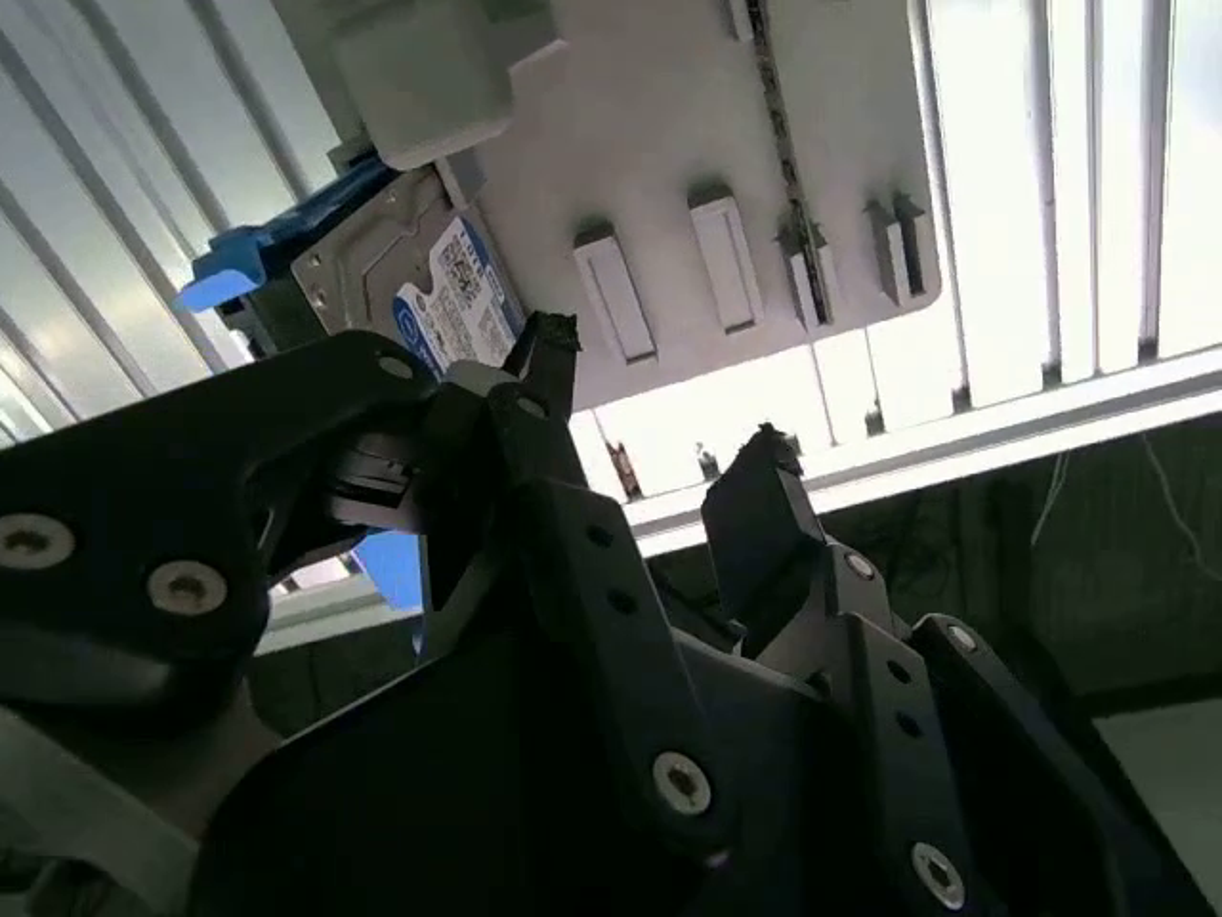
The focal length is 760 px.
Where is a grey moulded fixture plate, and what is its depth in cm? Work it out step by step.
Location: (652, 113)
Endpoints: (486, 215), (924, 158)
Size in the image = √((924 − 486)² + (215 − 158)²) = 442 px
Real size ≈ 16.9 cm
Distance from the camera = focal length × real size / size in the image = 760 × 16.9 / 442 = 29.1 cm
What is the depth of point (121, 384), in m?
0.353
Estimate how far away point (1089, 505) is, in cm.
136.2
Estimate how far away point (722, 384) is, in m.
0.346
